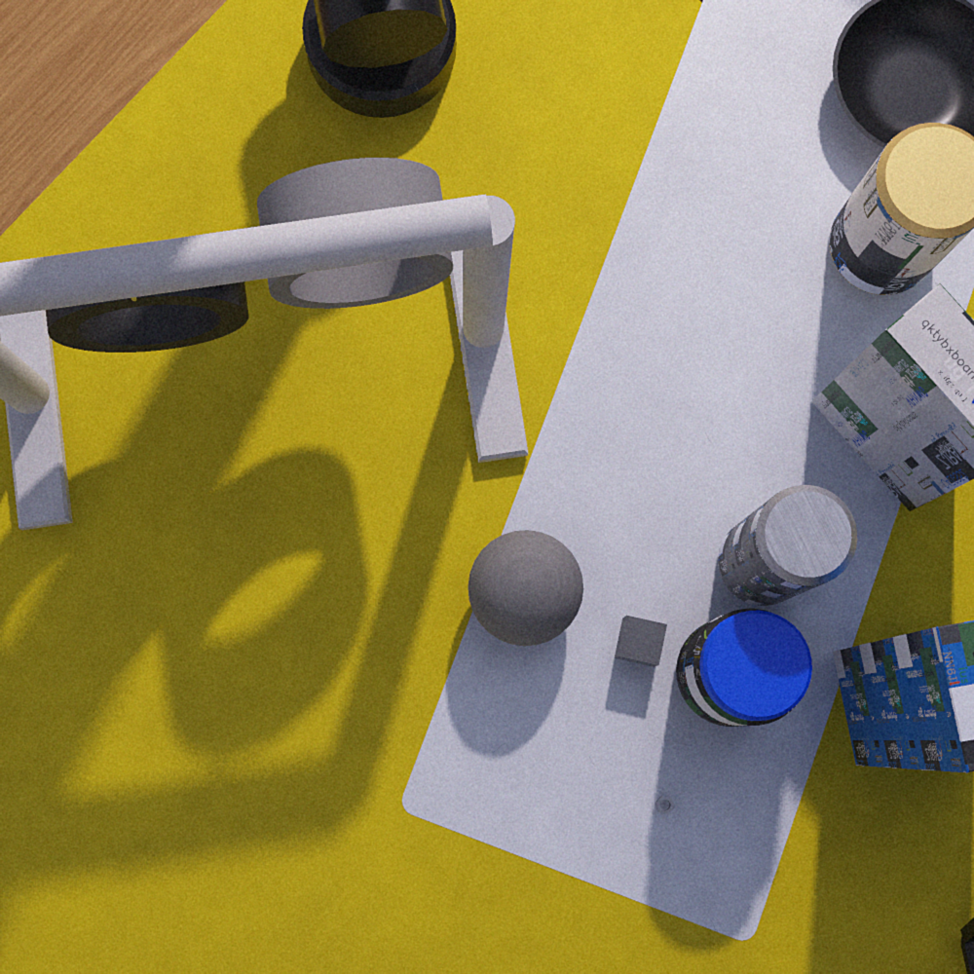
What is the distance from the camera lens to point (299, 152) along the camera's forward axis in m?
1.00

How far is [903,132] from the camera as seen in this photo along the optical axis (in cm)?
88.0

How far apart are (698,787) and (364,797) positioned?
196 millimetres

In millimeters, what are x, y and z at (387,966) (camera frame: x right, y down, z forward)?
(-58, 276, 922)

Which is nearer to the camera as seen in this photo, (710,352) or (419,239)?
(419,239)

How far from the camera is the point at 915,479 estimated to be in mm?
921

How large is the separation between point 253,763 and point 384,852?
9.3 centimetres

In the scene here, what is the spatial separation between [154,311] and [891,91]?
47.8 cm

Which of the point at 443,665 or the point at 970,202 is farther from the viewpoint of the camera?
the point at 443,665

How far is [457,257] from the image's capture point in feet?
3.20

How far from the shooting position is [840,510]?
83.2 cm

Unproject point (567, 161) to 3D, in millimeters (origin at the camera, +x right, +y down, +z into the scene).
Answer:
(50, -203, 999)

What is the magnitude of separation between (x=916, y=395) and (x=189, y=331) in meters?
0.40

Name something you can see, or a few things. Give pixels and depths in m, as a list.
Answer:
- jar [744, 668]: 0.855 m
- can [788, 545]: 0.828 m

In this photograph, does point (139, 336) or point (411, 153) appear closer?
point (139, 336)

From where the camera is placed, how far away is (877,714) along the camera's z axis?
87.6 centimetres

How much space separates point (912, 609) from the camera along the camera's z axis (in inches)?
37.76

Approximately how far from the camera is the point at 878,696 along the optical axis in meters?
0.87
